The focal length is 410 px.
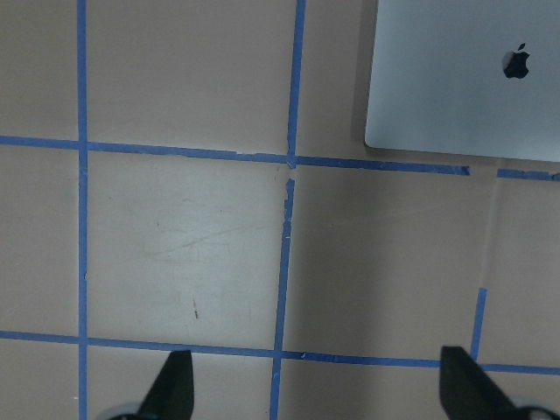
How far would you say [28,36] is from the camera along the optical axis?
45.1cm

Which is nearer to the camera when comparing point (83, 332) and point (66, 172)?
point (66, 172)

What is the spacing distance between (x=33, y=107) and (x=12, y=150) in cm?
5.7

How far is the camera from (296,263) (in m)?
0.487

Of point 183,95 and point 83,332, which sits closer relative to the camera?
point 183,95

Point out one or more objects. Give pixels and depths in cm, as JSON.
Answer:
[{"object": "notebook", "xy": [463, 79], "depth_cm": 44.7}]

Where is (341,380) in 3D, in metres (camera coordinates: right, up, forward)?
(0.075, -0.212, 0.510)

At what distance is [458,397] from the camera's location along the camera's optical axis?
13.0 centimetres

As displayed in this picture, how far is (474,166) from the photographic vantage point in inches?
18.39

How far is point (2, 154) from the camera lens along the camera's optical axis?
47.0 centimetres

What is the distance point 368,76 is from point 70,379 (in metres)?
0.519

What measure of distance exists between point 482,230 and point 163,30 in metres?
0.431

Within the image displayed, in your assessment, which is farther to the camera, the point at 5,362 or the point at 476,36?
the point at 5,362

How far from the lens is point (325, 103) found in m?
0.459

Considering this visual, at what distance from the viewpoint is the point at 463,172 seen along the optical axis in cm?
46.8

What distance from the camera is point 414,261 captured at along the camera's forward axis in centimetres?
48.5

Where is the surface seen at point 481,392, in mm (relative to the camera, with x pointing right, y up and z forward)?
(56, -51, 115)

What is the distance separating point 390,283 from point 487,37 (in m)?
0.295
